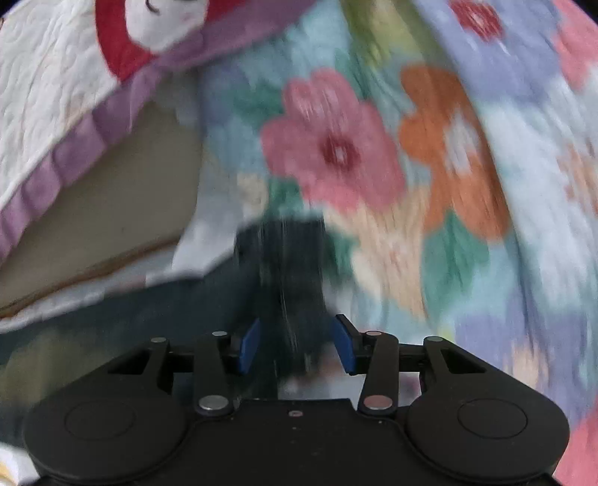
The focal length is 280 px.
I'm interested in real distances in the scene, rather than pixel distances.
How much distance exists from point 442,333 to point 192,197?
12.66 inches

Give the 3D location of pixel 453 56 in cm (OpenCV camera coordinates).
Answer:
(12.1, -15.5, 14.8)

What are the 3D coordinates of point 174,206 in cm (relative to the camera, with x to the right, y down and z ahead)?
(-15.9, -6.6, 33.4)

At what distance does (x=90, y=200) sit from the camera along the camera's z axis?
272 millimetres

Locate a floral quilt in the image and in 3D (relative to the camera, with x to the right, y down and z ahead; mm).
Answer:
[430, 168], at (135, -89, 250)

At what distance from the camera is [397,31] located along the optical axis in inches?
7.79

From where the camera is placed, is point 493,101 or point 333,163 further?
point 333,163

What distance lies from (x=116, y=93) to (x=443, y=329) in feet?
1.200

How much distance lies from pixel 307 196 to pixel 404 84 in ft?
0.550

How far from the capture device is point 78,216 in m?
0.276

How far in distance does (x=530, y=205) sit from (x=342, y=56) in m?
0.208

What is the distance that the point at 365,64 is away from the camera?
221 millimetres

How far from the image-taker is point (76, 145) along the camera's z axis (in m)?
0.205

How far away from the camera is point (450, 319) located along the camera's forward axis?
8.27 inches

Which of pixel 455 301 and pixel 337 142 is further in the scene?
pixel 337 142

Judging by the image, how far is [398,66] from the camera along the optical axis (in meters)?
0.223

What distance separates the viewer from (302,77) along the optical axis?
8.86 inches
